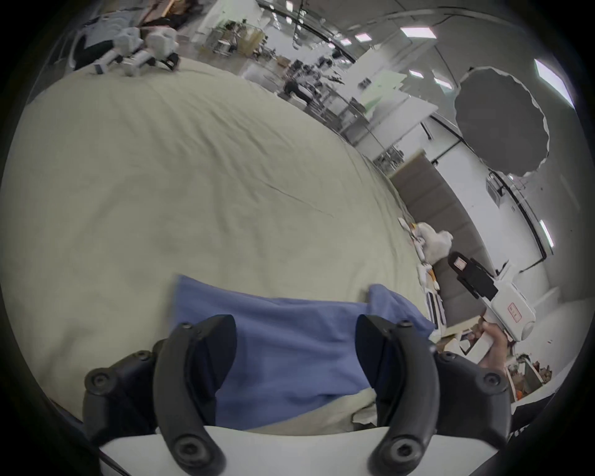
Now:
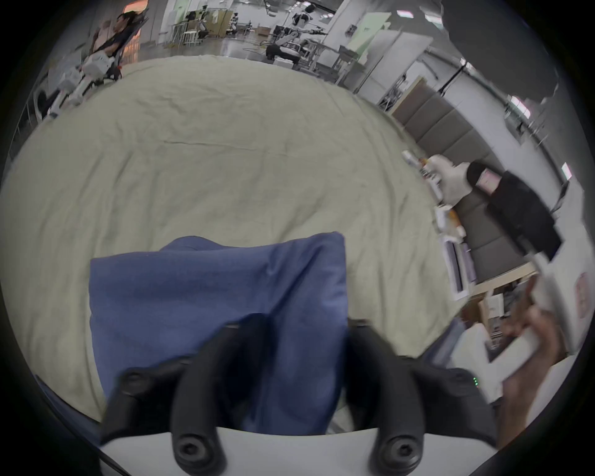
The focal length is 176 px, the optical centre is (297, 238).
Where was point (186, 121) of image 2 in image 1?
[272, 168]
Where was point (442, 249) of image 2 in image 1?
[424, 298]
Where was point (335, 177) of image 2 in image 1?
[367, 242]
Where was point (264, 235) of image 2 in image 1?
[341, 281]
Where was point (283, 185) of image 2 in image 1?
[344, 246]
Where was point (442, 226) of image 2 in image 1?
[423, 281]
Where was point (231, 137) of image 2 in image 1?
[309, 198]
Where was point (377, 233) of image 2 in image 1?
[389, 284]
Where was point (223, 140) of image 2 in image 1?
[305, 199]
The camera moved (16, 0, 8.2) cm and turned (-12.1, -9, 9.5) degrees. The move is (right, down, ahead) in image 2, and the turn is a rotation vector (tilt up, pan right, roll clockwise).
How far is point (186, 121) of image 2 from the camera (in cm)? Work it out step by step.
Same point in image 1: (272, 168)
Lens distortion: too large to triangulate
Depth by eye ≈ 21.5 cm
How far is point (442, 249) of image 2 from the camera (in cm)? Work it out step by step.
Same point in image 1: (424, 298)
Lens distortion: too large to triangulate
Depth by eye ≈ 38.7 cm
